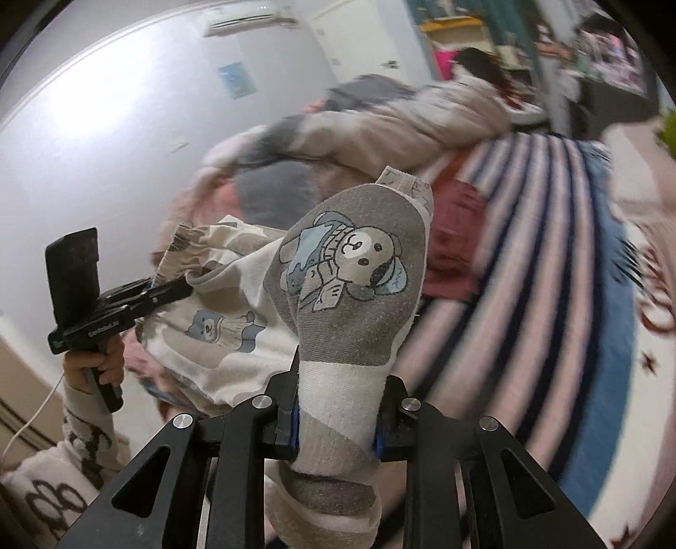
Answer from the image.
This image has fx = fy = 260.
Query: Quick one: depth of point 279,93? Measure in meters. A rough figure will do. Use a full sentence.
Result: The z-distance from the camera to point 279,93 is 2.21 meters.
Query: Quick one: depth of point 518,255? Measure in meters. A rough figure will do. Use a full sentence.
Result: The z-distance from the camera to point 518,255 is 0.36 meters.
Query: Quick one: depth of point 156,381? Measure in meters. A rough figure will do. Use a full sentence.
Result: The z-distance from the camera to point 156,381 is 0.37 meters.
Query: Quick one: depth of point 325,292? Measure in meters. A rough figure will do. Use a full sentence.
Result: The z-distance from the camera to point 325,292 is 0.09 meters.
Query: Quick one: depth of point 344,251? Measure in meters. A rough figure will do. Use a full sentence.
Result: The z-distance from the camera to point 344,251 is 0.10 meters.
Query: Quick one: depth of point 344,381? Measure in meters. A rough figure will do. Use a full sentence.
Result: The z-distance from the camera to point 344,381 is 0.07 meters.
